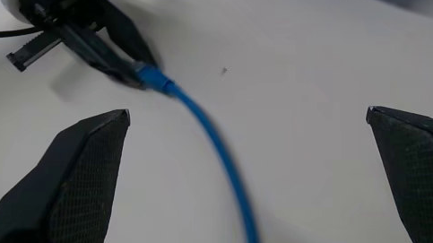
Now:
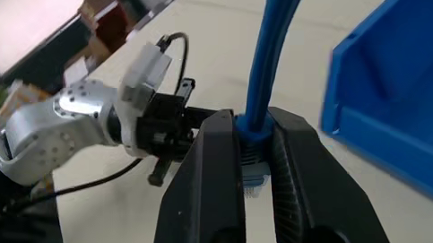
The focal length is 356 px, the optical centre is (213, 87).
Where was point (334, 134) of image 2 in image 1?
out of view
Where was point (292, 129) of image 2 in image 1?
on the gripper
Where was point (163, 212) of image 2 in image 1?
on the gripper
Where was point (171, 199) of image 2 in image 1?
on the gripper
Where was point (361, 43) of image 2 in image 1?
out of view
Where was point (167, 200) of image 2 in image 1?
on the gripper
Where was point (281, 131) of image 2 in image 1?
on the gripper
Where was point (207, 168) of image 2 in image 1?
on the gripper
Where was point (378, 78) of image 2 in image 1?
out of view
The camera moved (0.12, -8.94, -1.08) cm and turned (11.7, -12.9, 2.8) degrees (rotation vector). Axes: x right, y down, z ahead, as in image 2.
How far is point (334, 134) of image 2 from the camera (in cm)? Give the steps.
In image 1: out of view, so can't triangulate
Depth: about 24.1 cm
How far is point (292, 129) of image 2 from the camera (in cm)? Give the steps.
In image 1: it moves with the camera, so can't triangulate
Depth: about 8.0 cm
